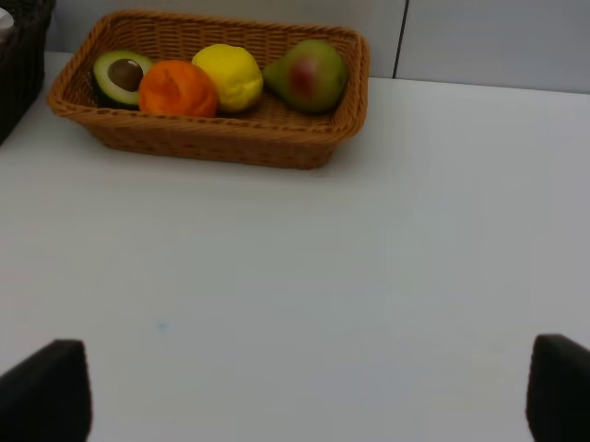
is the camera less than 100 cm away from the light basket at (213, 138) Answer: yes
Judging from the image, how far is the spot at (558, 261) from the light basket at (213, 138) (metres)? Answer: Around 0.308 m.
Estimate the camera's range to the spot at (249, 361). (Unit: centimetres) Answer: Approximately 38.7 cm.
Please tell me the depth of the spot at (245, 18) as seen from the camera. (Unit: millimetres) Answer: 624 mm, roughly.
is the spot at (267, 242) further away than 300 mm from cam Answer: yes
